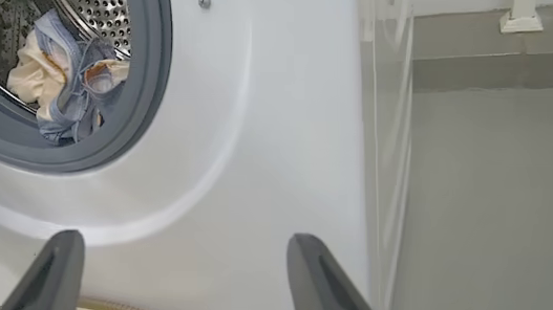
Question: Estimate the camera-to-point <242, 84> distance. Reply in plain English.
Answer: Point <242, 84> sits about 0.352 m away.

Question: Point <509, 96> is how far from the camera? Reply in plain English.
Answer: Approximately 1.000 m.

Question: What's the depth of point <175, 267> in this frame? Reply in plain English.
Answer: 0.458 m from the camera.

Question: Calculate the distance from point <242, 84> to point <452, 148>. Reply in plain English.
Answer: Approximately 0.619 m.

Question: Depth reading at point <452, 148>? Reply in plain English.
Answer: About 0.893 m from the camera.

